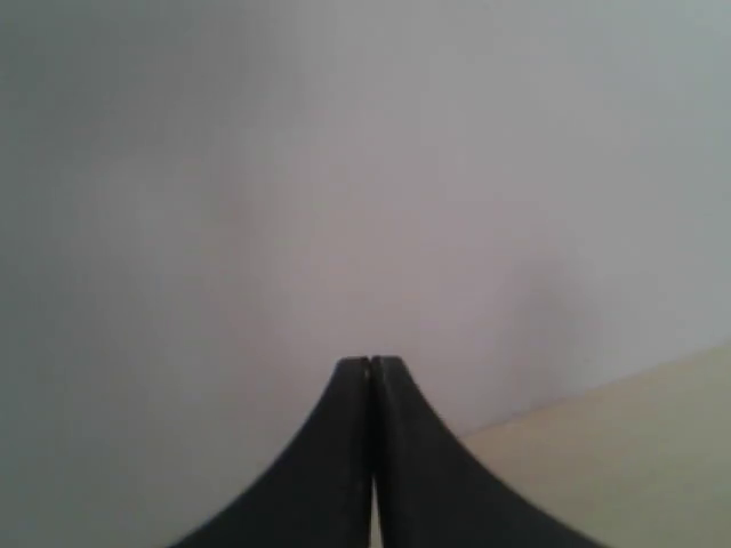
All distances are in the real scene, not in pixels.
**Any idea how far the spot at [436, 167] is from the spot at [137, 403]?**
Roughly 44.3cm.

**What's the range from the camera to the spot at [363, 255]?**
Roughly 68.1cm.

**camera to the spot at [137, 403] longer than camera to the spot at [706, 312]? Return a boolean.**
False

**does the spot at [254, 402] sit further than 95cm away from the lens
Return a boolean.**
False

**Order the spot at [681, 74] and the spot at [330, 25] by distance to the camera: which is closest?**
The spot at [330, 25].

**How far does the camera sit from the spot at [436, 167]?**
Roughly 69.8cm.

